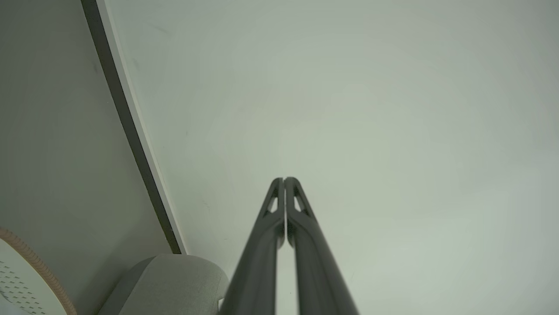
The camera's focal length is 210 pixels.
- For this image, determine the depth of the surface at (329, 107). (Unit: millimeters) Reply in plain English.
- From the viewpoint of this photo, the surface at (329, 107) is 609 mm away.
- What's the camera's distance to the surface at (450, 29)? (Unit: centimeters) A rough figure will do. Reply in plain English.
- The estimated depth of the surface at (450, 29) from the camera is 50 cm.
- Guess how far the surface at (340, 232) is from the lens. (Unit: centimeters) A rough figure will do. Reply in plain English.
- The camera sees the surface at (340, 232) at a depth of 86 cm.
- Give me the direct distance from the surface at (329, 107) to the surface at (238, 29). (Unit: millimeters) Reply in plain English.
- The vector from the surface at (329, 107) to the surface at (238, 29) has a length of 311 mm.
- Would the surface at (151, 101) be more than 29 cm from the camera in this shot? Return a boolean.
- true
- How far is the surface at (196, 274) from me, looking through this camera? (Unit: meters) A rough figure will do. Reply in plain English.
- The camera sees the surface at (196, 274) at a depth of 0.62 m.
